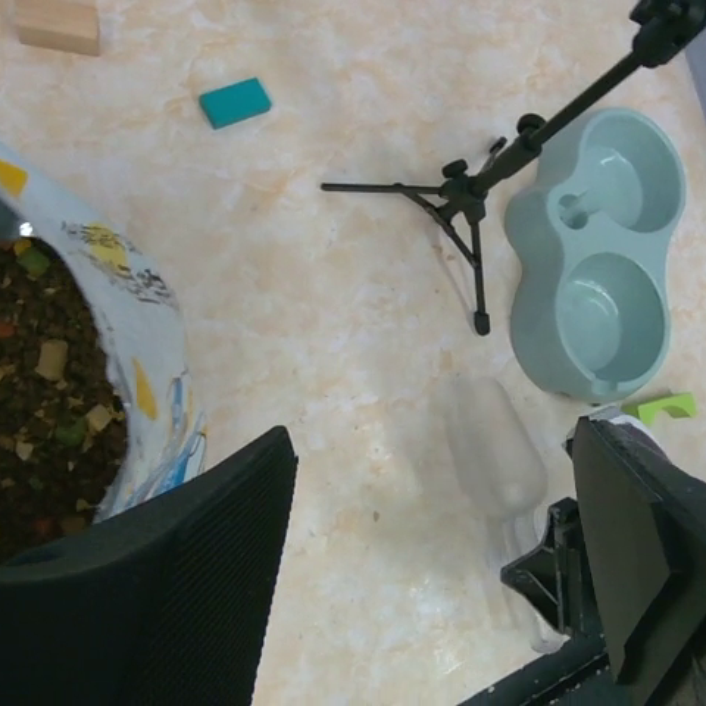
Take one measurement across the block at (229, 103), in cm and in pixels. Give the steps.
True size ≈ 5.1 cm
Edges: (204, 113), (265, 91)
Apparent size = √((265 − 204)² + (113 − 91)²) = 65 px
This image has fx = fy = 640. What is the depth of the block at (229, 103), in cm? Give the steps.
Depth = focal length × true size ÷ apparent size = 640 × 5.1 ÷ 65 = 50.2 cm
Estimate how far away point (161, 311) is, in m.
0.280
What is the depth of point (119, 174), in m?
0.469
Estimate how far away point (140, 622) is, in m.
0.071
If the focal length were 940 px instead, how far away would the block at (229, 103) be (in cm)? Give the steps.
Depth = focal length × true size ÷ apparent size = 940 × 5.1 ÷ 65 = 73.8 cm
